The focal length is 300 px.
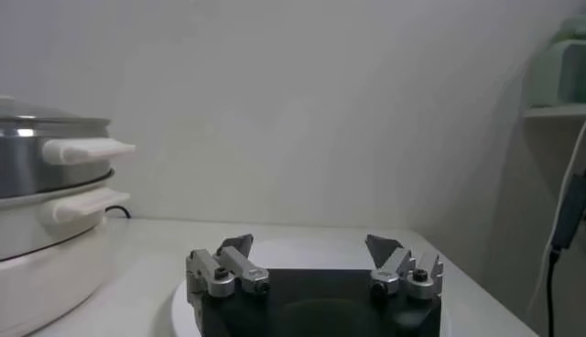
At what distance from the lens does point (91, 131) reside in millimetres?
349

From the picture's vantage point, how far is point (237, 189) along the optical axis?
666 millimetres

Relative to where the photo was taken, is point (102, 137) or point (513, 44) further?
point (513, 44)

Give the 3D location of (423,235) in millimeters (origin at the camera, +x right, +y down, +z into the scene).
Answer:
(300, 156, 706)

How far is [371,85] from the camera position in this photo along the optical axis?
64.0cm

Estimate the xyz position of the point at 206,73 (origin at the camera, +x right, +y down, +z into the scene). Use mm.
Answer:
(-188, -201, 626)

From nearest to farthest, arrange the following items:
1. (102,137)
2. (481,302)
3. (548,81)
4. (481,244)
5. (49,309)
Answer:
(49,309)
(102,137)
(481,302)
(548,81)
(481,244)

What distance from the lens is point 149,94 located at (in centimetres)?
63.4

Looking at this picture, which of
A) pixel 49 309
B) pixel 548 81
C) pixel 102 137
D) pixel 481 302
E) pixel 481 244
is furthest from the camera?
pixel 481 244

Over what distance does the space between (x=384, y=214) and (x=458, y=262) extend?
0.228m

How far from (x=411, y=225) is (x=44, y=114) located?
2.247 feet

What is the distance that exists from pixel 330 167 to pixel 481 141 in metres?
0.347

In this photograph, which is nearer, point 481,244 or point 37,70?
point 37,70

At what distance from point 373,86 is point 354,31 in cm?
11.8

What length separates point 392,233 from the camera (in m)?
0.667

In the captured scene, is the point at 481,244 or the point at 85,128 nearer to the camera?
the point at 85,128

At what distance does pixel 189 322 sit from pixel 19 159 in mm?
220

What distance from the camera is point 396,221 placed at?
697mm

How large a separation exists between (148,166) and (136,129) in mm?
82

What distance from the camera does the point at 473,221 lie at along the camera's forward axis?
0.707m

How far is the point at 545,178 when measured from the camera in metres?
0.698

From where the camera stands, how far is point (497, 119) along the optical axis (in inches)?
26.31

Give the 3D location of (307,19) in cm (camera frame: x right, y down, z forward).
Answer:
(2.2, -30.7, 61.1)
